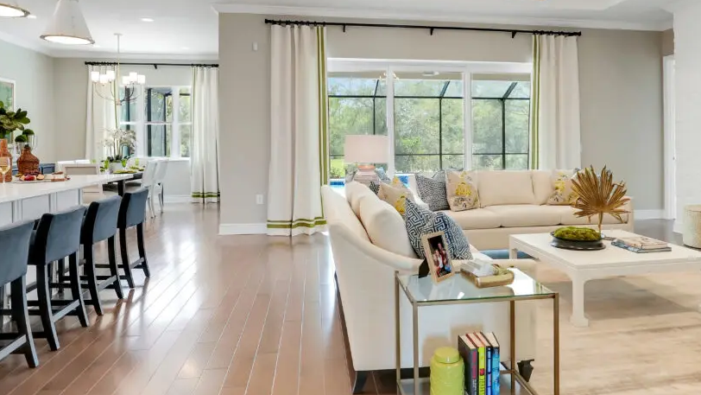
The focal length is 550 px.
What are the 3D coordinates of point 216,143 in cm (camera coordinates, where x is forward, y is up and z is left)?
(1011, 103, 234)

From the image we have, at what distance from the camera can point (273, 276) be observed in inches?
188

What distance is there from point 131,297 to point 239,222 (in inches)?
102

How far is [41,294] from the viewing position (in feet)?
10.2

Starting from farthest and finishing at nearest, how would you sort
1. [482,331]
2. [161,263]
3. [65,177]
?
[161,263] → [65,177] → [482,331]

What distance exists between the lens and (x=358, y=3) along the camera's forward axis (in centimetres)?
624

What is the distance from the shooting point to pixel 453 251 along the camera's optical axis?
8.39 ft

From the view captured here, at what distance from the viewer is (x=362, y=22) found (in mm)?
6592

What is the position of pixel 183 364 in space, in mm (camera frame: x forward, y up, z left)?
(2945, -816, 814)

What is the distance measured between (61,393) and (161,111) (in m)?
8.39

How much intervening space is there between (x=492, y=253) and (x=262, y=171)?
309 cm

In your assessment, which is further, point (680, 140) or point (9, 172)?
point (680, 140)

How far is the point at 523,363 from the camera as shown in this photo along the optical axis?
8.01 ft

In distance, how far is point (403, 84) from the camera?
23.0 ft

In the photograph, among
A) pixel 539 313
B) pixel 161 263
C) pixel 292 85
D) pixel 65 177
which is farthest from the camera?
pixel 292 85

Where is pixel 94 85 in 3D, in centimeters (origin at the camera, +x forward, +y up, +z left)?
(984, 199, 435)

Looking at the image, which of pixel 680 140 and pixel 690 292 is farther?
pixel 680 140

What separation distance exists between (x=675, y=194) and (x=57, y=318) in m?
6.87

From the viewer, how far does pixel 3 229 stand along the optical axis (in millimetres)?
2556

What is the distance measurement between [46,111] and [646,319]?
9743 millimetres

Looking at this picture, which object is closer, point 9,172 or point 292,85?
point 9,172

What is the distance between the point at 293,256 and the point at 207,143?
524 cm

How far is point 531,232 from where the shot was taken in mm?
4872
